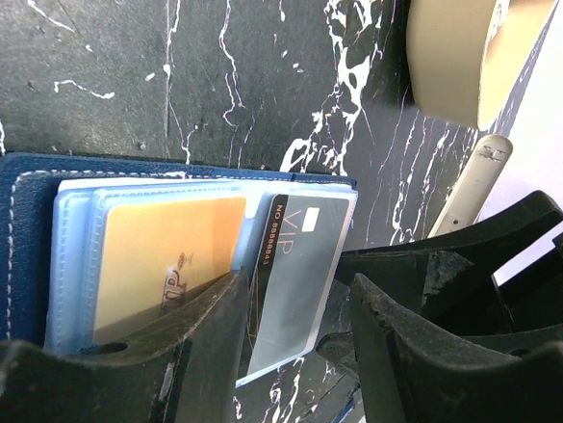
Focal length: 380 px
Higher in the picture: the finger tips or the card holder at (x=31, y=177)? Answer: The card holder at (x=31, y=177).
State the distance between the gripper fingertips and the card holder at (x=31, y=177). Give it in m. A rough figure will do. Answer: 0.09 m.
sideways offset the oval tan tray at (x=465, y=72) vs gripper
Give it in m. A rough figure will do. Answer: Right 0.08 m.
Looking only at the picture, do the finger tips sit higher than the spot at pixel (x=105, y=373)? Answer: Yes.
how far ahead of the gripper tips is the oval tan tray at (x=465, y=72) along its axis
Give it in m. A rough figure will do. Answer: 0.09 m.
